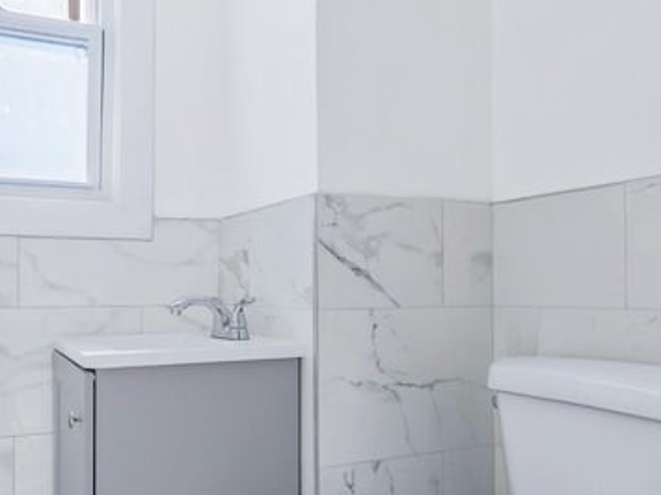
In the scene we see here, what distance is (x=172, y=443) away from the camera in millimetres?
1103

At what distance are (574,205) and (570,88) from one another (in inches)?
8.9

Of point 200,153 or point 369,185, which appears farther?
point 200,153

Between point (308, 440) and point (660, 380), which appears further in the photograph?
point (308, 440)

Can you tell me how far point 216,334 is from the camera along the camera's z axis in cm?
144

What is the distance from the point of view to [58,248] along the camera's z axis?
1.48 metres

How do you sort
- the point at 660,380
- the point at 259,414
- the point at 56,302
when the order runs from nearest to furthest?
the point at 660,380
the point at 259,414
the point at 56,302

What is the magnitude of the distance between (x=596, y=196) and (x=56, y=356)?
1.14 metres

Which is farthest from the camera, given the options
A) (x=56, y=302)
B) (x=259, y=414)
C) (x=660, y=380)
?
(x=56, y=302)

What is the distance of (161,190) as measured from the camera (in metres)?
1.64

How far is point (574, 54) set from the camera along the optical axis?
4.52ft

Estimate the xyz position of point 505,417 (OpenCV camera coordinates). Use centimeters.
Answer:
(30, 30, 118)

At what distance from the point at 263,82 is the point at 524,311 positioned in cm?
76

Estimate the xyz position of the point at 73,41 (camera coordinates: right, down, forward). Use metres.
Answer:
(-0.65, -0.52, 1.64)

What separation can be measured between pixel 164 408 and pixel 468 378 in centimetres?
67

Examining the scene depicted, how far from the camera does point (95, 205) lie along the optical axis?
5.04 feet

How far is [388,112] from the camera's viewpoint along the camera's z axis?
1402 millimetres

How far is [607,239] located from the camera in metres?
1.28

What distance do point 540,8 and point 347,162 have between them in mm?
507

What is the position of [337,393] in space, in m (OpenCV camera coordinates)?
(0.01, 0.28, 1.26)

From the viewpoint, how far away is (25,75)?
1586 millimetres

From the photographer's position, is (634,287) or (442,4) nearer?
(634,287)

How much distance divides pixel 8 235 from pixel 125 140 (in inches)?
14.6
